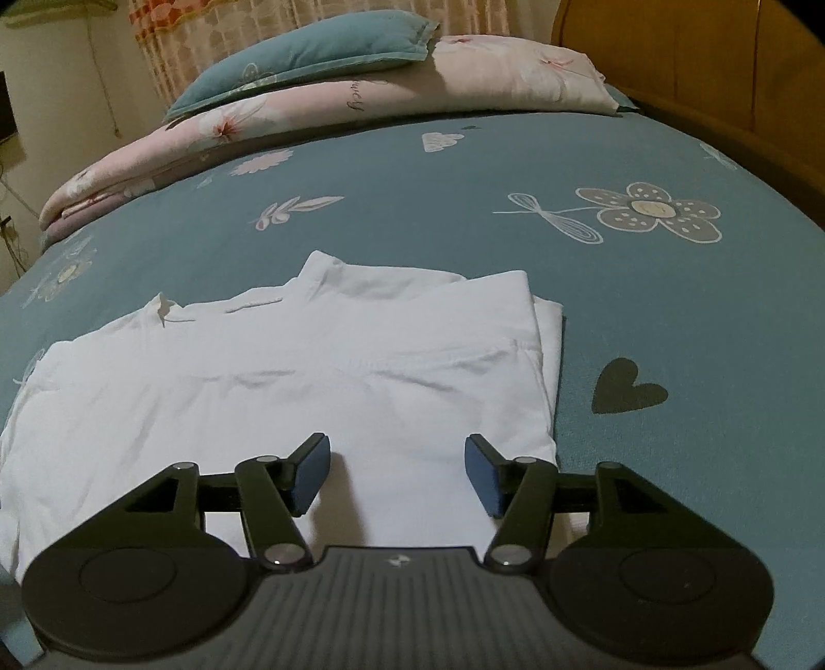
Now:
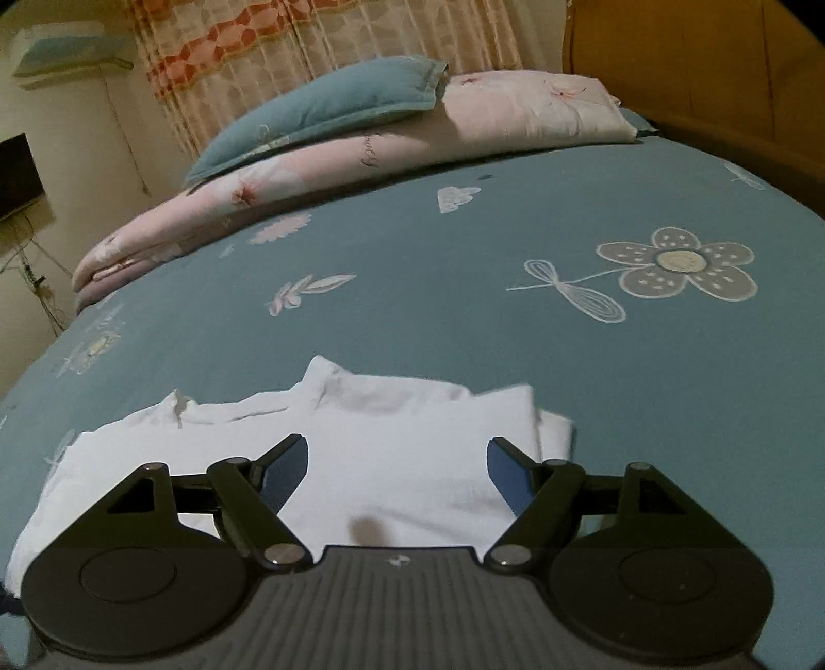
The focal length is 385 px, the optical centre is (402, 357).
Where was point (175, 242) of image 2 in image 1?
[149, 176]
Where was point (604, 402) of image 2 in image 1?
[587, 300]
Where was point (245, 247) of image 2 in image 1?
[225, 178]
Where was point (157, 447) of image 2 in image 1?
[138, 350]
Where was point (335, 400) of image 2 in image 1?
[334, 287]
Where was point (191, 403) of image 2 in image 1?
[175, 307]
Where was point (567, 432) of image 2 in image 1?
[558, 314]
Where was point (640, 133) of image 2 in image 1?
[621, 108]
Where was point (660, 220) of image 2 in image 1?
[635, 177]
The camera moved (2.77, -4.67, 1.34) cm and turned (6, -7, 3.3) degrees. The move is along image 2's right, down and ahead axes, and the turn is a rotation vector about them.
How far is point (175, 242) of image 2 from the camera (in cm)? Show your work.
Match in image 1: (149, 176)
Lens distortion: too large to triangulate
Depth ≈ 95.8 cm
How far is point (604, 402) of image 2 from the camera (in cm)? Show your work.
Match in image 1: (587, 300)
Lens distortion: too large to triangulate
Depth ≈ 19.5 cm
